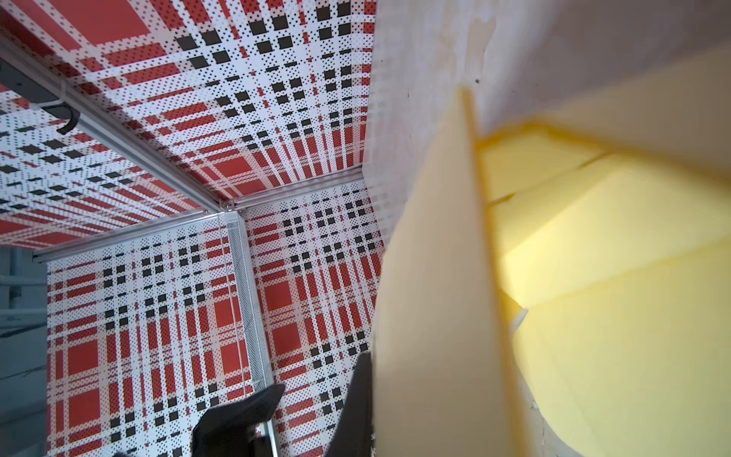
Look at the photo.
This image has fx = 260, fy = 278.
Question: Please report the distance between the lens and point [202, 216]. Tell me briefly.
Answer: 80cm, roughly.

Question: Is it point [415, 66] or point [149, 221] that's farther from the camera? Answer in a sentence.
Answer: The farther one is point [149, 221].

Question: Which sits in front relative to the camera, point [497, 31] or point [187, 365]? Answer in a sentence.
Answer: Point [497, 31] is the nearer one.

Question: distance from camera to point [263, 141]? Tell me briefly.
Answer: 61cm.

